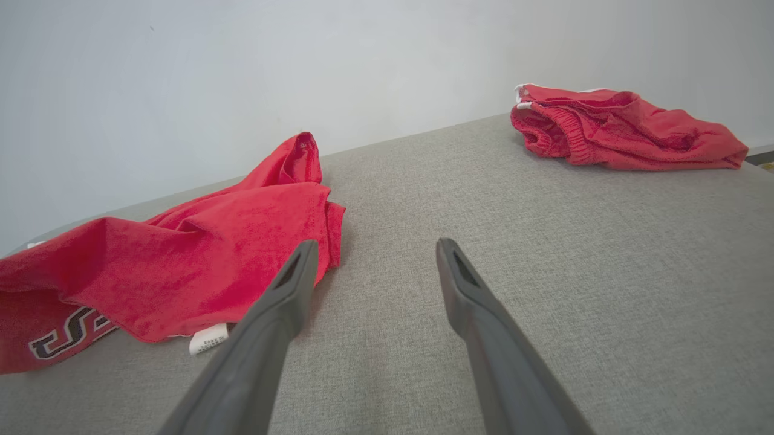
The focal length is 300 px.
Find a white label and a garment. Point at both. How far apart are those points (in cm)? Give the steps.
White label: at (210, 336), depth ≈ 19.6 cm
Garment: at (162, 277), depth ≈ 23.0 cm
Offset in the image plane ≈ 6.9 cm
Depth offset = 23.0 − 19.6 = 3.4 cm
Total distance = √(offset in the image plane² + depth offset²) = √(6.9² + 3.4²) = 7.7 cm
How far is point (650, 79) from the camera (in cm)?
57.9
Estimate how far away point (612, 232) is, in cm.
20.6
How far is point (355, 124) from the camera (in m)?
0.610
